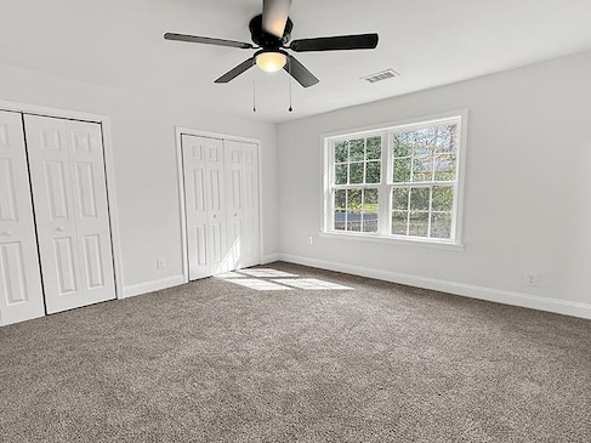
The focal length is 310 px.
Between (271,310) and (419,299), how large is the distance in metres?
1.68

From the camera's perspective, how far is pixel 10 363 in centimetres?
212

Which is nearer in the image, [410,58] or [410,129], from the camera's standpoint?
[410,58]

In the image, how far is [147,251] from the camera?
3765mm

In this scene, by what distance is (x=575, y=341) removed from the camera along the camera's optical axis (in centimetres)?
264

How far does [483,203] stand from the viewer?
358cm

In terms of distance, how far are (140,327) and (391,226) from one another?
10.8 ft

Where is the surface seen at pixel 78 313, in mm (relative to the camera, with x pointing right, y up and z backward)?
(-2281, -965, -3050)

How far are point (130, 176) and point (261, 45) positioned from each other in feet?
7.69

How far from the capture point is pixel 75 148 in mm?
3124

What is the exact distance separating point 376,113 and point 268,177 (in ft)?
6.43

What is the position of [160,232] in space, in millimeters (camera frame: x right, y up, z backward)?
(-1762, -142, -3889)

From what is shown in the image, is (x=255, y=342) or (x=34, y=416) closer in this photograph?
(x=34, y=416)

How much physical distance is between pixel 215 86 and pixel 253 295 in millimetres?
2431

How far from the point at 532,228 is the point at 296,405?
9.78ft

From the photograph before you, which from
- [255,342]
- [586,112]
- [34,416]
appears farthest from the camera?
[586,112]

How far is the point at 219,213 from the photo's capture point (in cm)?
457

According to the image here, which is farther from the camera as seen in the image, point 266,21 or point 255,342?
point 255,342

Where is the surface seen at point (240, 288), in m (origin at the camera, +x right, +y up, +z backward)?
(-0.73, -0.87, -3.98)

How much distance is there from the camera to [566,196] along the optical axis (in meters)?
3.15

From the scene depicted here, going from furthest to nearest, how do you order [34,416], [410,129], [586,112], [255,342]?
1. [410,129]
2. [586,112]
3. [255,342]
4. [34,416]

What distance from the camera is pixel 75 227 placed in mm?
3156

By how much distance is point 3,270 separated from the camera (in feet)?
8.89
